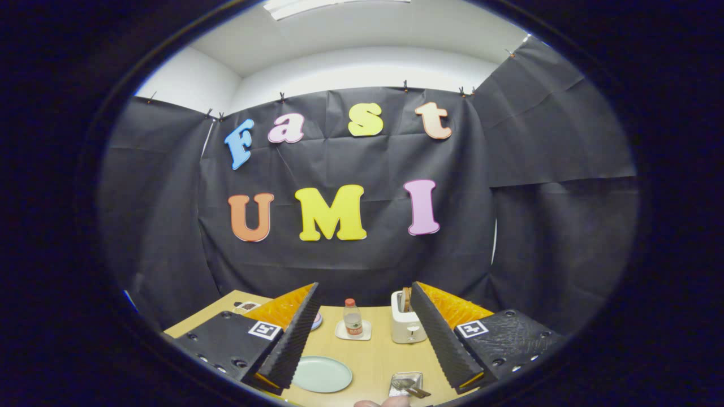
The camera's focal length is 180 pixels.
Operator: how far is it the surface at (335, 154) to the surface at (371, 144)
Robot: 0.201 m
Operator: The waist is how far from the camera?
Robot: not found
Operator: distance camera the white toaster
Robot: 0.411 m
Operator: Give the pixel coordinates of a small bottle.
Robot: (353, 317)
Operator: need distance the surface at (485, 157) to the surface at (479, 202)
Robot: 0.300 m
